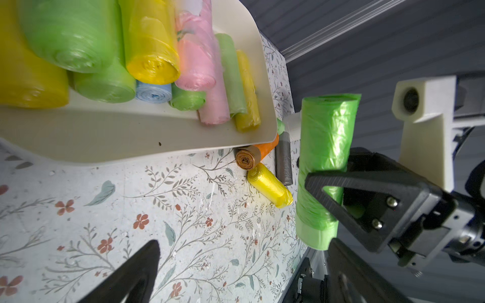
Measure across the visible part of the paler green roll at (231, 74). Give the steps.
Real span ≈ 13.9 cm
Edges: (224, 33), (239, 112)
Apparent span = sqrt((239 - 224)^2 + (112 - 33)^2) = 80 px
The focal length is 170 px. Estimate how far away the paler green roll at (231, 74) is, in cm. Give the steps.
Distance from the camera = focal length * real span / apparent span = 170 * 13.9 / 80 = 29.5 cm
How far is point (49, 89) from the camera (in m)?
0.13
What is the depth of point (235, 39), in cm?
37.6
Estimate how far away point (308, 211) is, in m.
0.17
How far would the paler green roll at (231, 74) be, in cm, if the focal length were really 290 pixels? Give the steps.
Distance from the camera = focal length * real span / apparent span = 290 * 13.9 / 80 = 50.4 cm
